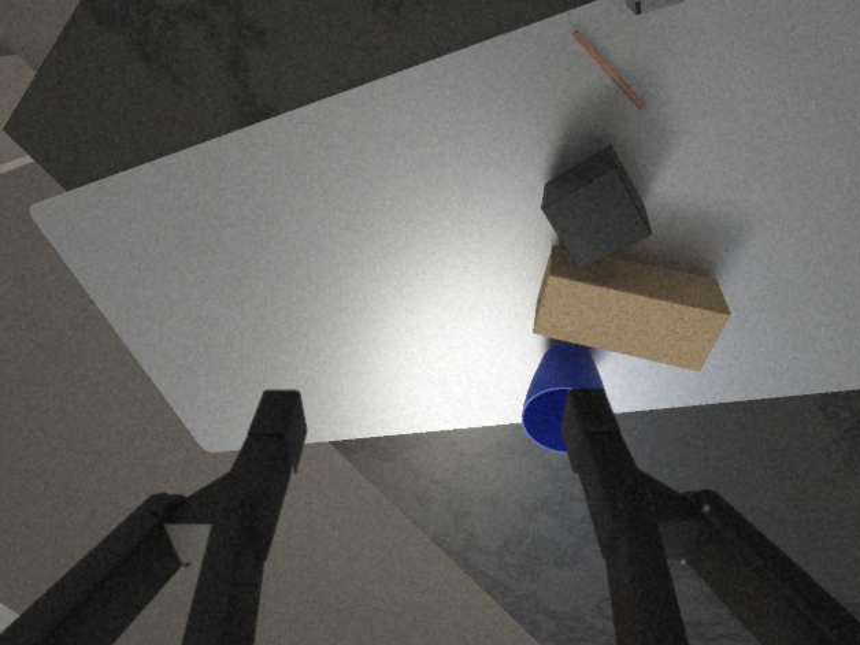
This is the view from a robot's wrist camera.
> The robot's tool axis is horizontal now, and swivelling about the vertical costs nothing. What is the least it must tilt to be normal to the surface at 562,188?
0 deg
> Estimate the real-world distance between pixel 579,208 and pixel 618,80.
6.2 centimeters
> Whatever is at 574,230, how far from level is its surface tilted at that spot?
0 deg
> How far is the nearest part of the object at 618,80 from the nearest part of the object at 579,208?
2.0 centimeters
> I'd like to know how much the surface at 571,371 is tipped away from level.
83 deg
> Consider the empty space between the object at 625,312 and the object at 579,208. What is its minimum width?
0.6 centimeters
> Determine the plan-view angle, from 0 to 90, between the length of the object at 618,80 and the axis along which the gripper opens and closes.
40 deg
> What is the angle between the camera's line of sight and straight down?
36 deg
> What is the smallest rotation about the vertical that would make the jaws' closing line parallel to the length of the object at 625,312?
7 deg
